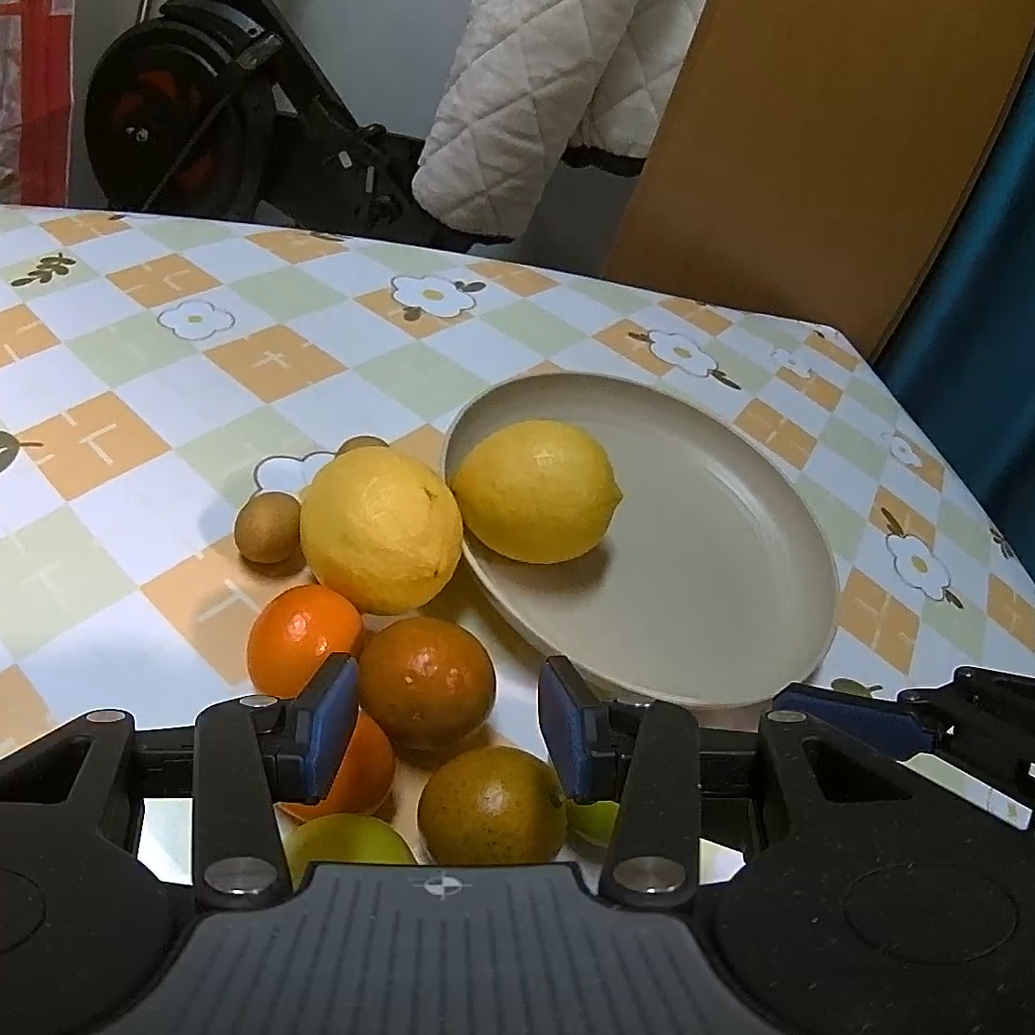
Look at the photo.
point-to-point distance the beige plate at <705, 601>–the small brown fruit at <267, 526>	19 centimeters.
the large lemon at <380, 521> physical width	6 centimeters.
